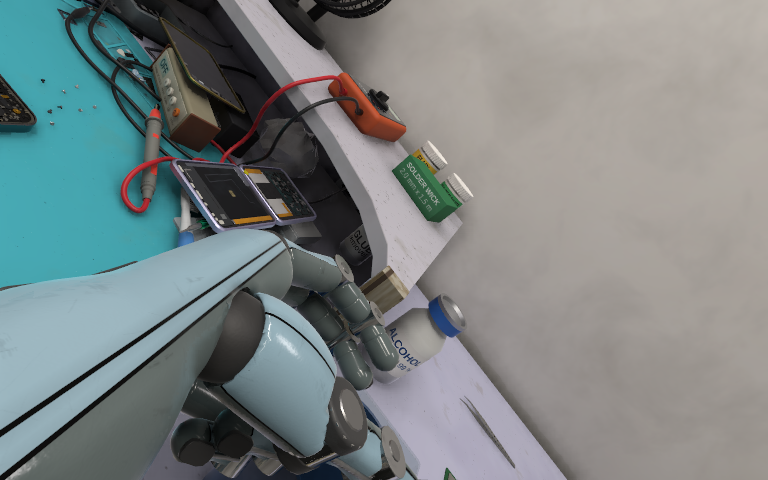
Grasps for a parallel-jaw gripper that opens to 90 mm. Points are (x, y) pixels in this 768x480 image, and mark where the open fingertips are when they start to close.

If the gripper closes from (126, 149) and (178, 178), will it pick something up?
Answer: No

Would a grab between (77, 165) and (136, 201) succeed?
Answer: No

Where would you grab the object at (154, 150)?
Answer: [[116, 124], [177, 157]]

